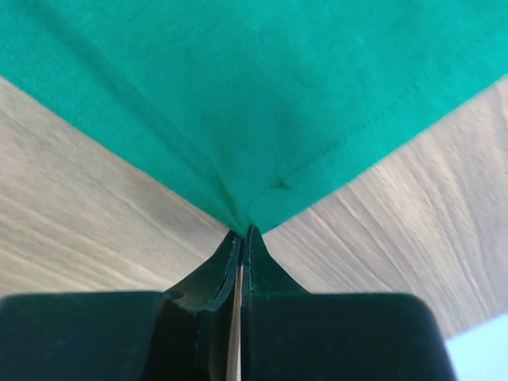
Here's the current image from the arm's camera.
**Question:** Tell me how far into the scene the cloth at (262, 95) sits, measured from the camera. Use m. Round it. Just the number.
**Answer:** 0.12

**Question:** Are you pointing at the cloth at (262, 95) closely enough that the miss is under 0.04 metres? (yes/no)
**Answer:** No

